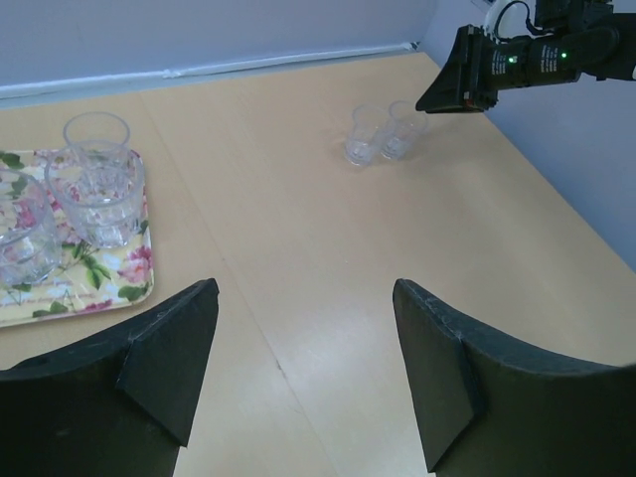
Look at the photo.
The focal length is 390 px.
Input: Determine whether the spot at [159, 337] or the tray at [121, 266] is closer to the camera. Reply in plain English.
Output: Looking at the spot at [159, 337] and the tray at [121, 266], the camera sits closer to the spot at [159, 337].
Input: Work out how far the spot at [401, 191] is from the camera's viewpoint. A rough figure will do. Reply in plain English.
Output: In camera coordinates, the spot at [401, 191] has a depth of 592 millimetres.
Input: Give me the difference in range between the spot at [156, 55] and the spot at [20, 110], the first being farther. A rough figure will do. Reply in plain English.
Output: Depth-wise, the spot at [156, 55] exceeds the spot at [20, 110] by 85 millimetres.
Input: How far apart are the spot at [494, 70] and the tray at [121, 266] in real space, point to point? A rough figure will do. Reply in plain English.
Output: The spot at [494, 70] and the tray at [121, 266] sit about 501 millimetres from each other.
